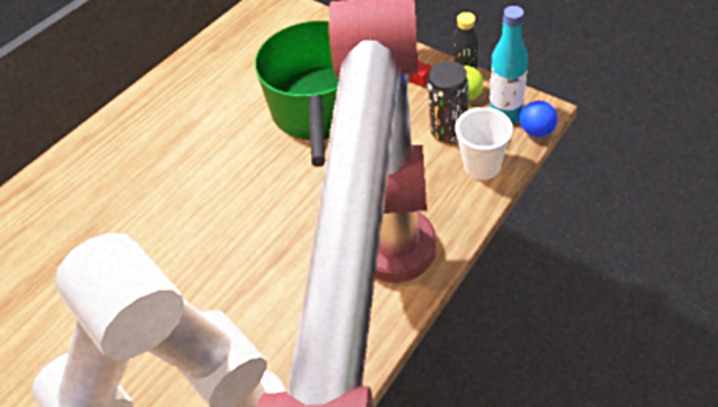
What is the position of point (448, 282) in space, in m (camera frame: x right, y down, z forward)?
(0.136, 0.118, 1.026)

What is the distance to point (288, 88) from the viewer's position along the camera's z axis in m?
1.313

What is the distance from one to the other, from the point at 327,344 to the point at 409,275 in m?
0.381

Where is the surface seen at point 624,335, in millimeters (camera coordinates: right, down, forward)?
(729, 363, 1821)

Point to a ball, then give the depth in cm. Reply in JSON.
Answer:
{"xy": [538, 118], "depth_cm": 112.6}

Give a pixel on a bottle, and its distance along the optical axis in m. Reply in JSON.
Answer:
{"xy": [509, 68], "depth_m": 1.090}

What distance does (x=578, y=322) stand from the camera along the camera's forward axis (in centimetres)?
186.0

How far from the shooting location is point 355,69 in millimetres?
767

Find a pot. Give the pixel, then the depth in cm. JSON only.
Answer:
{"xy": [300, 73], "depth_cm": 133.6}

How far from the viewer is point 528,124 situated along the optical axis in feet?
3.734

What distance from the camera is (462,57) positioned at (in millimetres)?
1235

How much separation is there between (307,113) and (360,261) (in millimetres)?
537

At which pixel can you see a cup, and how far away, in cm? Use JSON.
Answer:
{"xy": [483, 134], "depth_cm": 113.6}

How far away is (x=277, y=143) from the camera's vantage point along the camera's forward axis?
4.053 feet

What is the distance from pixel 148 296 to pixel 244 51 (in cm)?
89.6

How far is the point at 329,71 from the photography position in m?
1.330

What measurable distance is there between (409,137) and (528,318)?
1.166 metres

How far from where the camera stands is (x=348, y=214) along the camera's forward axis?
701mm
